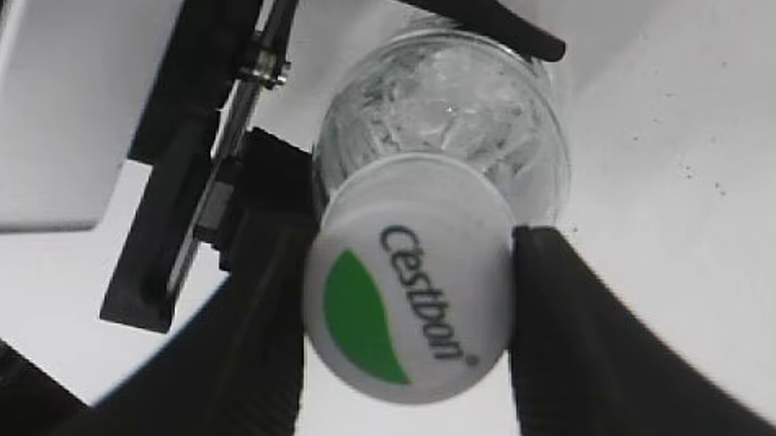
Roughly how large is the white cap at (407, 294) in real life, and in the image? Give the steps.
True size ≈ 3.7 cm
Edge pixels: (406, 402), (410, 154)
Size in the image = sqrt((410 - 406)^2 + (402 - 154)^2) = 248 px
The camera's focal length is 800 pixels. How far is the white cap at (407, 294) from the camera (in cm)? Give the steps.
Distance from the camera = focal length * true size / size in the image = 800 * 3.7 / 248 = 11.9 cm
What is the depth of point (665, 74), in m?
0.270
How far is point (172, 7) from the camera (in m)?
0.102
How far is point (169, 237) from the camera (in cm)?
18.0
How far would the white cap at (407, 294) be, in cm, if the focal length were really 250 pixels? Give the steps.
Distance from the camera = focal length * true size / size in the image = 250 * 3.7 / 248 = 3.7 cm
